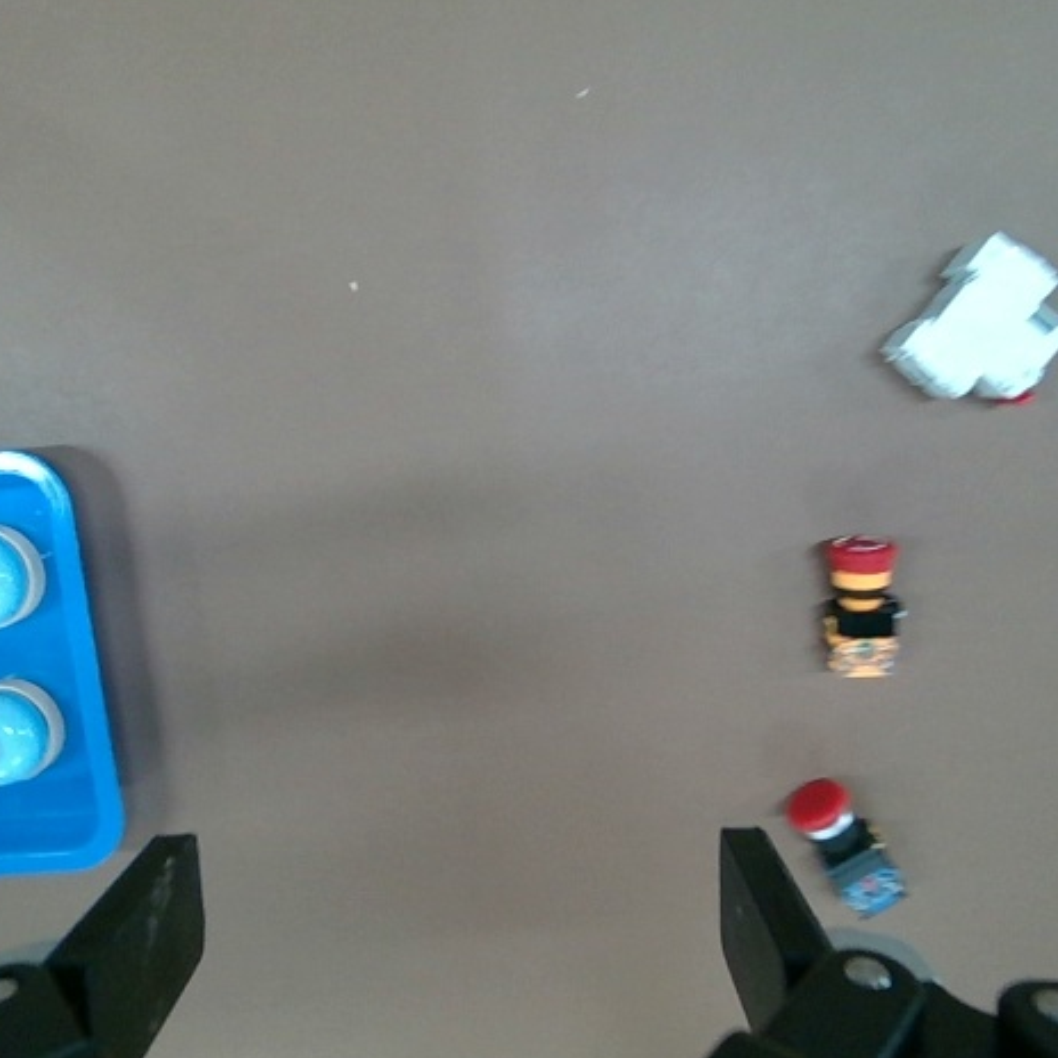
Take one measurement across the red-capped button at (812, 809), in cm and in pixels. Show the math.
Real span ≈ 3.5 cm
Endpoints: (795, 827), (837, 785)
Span in the image = √((837 - 795)² + (827 - 785)²) = 59 px
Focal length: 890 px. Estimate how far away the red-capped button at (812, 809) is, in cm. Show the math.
Distance from the camera = focal length × real span / span in the image = 890 × 3.5 / 59 = 52.8 cm
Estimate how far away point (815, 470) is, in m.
0.512
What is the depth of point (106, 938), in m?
0.115
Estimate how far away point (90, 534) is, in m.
0.545
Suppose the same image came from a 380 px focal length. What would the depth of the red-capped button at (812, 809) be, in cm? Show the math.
Distance from the camera = focal length × real span / span in the image = 380 × 3.5 / 59 = 22.5 cm
